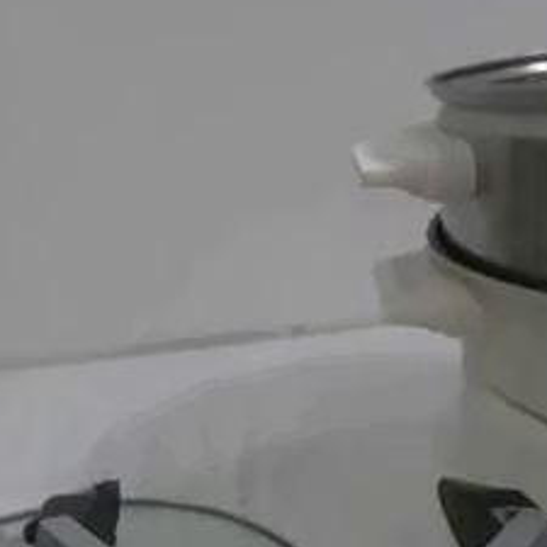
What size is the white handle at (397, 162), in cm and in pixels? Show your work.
True span ≈ 4.9 cm
Opposite edges: (353, 162), (475, 162)
Span in pixels = 475 - 353 = 122 px
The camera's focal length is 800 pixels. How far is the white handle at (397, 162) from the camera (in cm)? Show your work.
Distance from the camera = focal length × true span / span in pixels = 800 × 4.9 / 122 = 32.1 cm
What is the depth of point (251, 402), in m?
0.58
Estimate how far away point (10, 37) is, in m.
0.63
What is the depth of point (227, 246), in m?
0.68
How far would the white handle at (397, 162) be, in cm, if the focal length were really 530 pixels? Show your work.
Distance from the camera = focal length × true span / span in pixels = 530 × 4.9 / 122 = 21.3 cm
